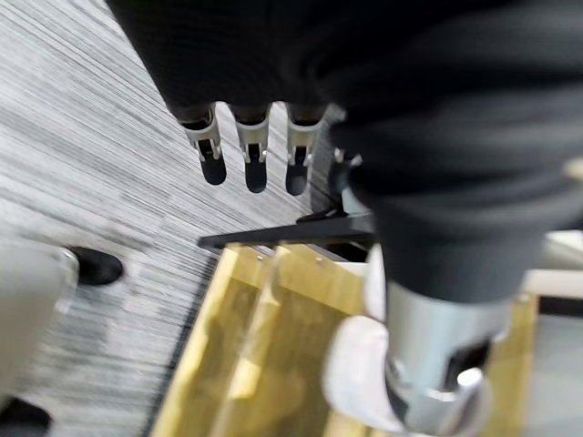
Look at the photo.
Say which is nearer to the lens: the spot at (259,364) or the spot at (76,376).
The spot at (259,364).
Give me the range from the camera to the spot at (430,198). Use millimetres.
56 millimetres.
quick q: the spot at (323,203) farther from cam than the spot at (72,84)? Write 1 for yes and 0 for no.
1
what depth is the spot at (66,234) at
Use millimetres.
494 millimetres.
